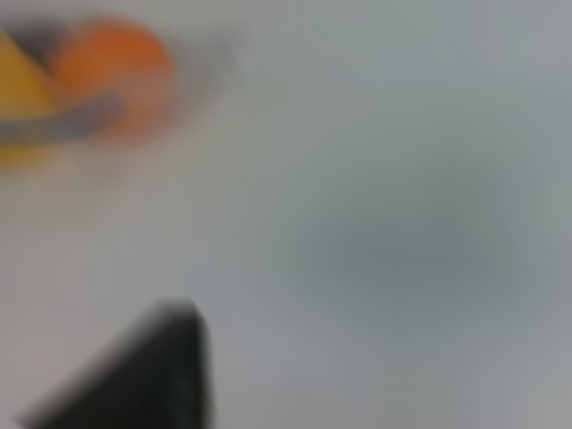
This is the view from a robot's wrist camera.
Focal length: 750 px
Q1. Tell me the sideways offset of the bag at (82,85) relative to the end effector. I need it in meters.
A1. The horizontal offset in the image from the tool tip to the bag at (82,85) is 0.190 metres left.

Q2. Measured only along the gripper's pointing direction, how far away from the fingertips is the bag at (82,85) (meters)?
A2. Ignoring sideways offset, the bag at (82,85) is ahead of the fingertips along the approach axis by 0.372 metres.

